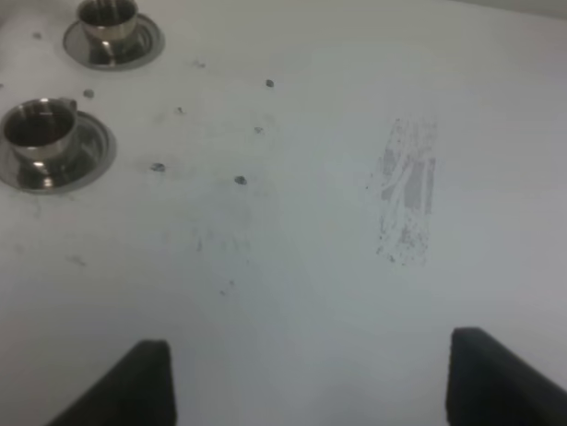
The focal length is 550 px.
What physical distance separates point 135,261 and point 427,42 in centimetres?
34.6

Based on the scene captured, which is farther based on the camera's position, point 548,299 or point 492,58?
point 492,58

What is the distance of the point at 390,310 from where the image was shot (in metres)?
0.349

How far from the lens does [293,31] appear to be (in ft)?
1.757

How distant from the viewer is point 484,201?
40.9 centimetres

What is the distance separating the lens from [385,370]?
1.065ft

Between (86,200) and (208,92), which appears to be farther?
(208,92)

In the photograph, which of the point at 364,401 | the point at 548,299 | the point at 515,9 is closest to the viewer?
the point at 364,401

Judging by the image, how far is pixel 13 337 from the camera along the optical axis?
12.99 inches

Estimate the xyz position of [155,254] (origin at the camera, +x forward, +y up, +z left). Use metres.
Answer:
(0.370, -0.028, 0.085)

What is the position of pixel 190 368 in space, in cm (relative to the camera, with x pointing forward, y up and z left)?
(32.2, -9.0, 5.4)

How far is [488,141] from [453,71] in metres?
0.091

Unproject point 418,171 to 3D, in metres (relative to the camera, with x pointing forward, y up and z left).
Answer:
(0.426, 0.032, -0.103)

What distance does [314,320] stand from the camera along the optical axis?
0.343m

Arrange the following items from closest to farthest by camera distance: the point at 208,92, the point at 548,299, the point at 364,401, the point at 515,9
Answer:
the point at 364,401 < the point at 548,299 < the point at 208,92 < the point at 515,9

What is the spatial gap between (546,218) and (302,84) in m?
0.224

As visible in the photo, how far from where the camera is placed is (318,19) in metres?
0.550

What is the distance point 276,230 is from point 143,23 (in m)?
0.264

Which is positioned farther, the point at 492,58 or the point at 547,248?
the point at 492,58

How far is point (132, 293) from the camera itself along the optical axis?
351 mm

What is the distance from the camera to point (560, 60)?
1.725ft

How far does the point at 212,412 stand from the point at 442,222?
203 millimetres

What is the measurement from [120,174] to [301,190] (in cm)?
13.4
